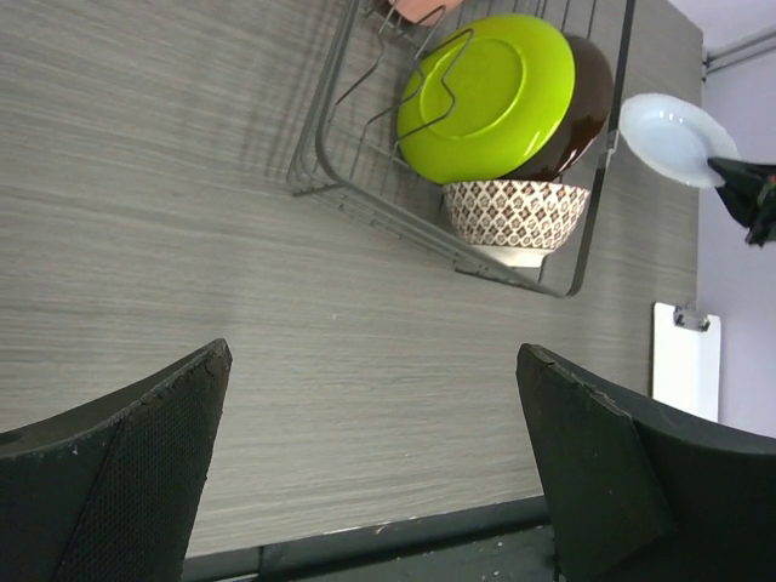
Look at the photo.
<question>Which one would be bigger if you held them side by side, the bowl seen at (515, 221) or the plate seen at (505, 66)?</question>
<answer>The plate</answer>
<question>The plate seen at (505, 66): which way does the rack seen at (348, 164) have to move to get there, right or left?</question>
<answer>Right</answer>
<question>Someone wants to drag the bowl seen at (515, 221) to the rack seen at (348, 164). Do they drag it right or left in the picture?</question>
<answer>Left</answer>
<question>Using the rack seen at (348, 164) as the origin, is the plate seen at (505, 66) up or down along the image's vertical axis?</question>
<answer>Up</answer>
